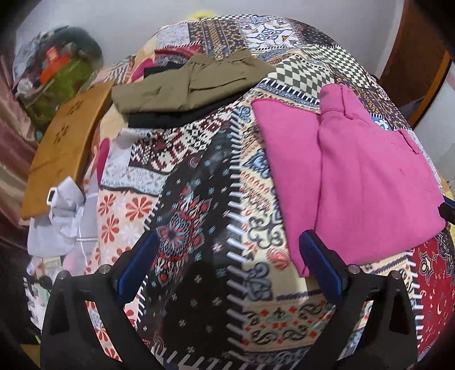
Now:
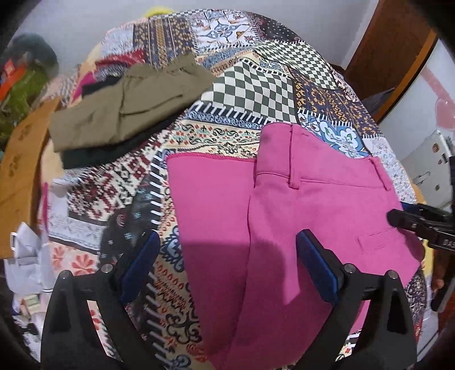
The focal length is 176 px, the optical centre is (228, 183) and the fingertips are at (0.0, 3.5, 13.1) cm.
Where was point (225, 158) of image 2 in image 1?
[296, 108]
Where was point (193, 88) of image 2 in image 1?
[253, 75]
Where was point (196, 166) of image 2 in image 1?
[277, 107]
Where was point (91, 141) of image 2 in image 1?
[161, 107]
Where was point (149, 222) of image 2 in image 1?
[229, 154]
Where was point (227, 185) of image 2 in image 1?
[300, 123]
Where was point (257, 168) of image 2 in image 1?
[321, 112]
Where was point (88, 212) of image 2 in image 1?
[152, 162]
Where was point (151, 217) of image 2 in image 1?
[232, 150]
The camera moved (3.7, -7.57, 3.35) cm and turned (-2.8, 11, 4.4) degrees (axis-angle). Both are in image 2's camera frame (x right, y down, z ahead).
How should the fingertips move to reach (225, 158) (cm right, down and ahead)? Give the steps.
Match in image 1: (296, 108)
Lens distortion: too large to triangulate
Estimated depth ≈ 15.0 cm
Right of the camera = (x - centre x) × depth / focal length = (225 - 228) × 15.0 / 176 = -0.3 cm
Down from the camera = (y - centre y) × depth / focal length = (158 - 183) × 15.0 / 176 = -2.1 cm
From the fingertips = (right, down, depth) - fingertips = (-0.3, -2.1, 15.0) - (0.0, 3.5, 13.1) = (-0.3, -5.6, 1.9) cm
Is that point where the fingertips would close? no
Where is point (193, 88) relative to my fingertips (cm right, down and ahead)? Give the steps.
Match in image 1: (253, 75)
Lens distortion: too large to triangulate
Estimated depth ≈ 26.1 cm
Right of the camera ≈ -6.0 cm
Down from the camera ≈ -15.9 cm
From the fingertips = (right, down, depth) - fingertips = (-6.0, -15.9, 26.1) - (0.0, 3.5, 13.1) = (-6.0, -19.4, 13.0) cm
Is that point where the fingertips would close? no
